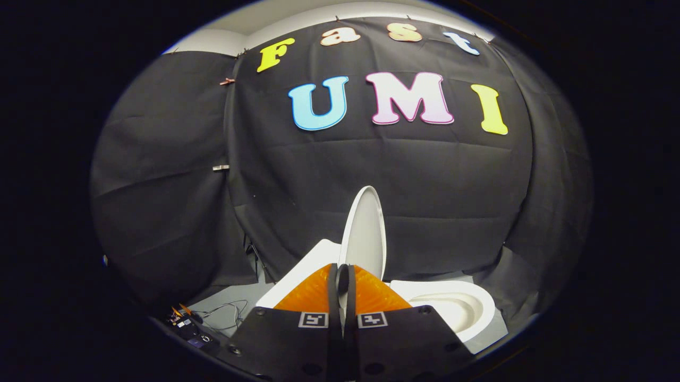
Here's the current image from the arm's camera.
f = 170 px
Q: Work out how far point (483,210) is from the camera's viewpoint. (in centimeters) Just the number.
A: 67.2
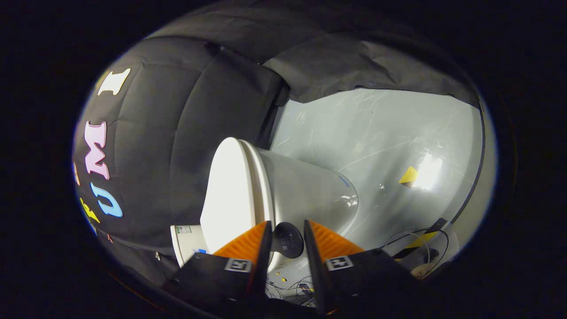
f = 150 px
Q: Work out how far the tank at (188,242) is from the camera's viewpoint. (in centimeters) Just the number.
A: 39.4
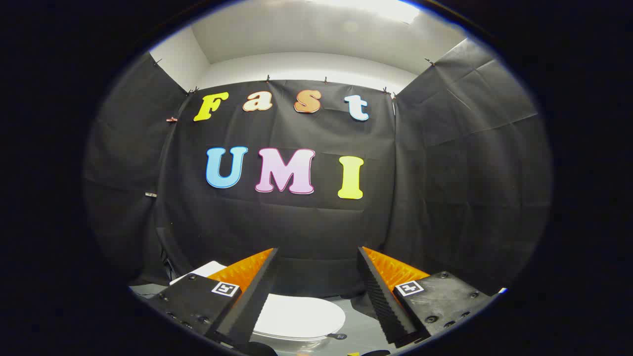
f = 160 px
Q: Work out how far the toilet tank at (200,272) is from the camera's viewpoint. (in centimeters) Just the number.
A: 46.2
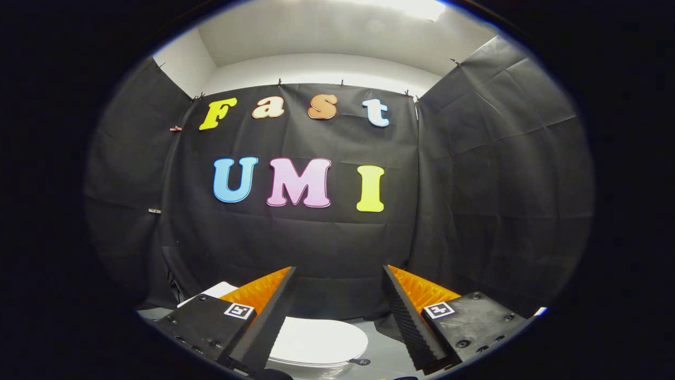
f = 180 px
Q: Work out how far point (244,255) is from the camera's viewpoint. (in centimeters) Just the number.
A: 89.8
